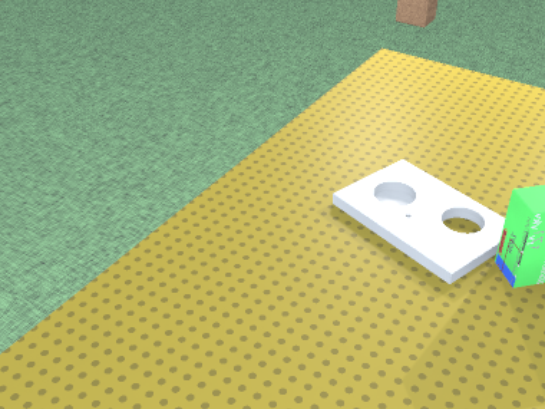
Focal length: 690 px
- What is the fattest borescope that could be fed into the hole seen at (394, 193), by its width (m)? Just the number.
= 0.04
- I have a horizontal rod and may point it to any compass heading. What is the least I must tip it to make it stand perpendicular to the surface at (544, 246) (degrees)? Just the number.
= 0
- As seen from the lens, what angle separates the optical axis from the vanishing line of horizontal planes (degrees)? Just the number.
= 37
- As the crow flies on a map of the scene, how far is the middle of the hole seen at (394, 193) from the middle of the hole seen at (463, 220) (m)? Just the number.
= 0.07
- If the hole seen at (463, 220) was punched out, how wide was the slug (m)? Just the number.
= 0.04
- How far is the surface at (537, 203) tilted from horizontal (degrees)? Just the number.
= 1
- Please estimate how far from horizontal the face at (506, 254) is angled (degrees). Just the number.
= 90
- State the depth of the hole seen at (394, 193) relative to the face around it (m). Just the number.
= 0.01
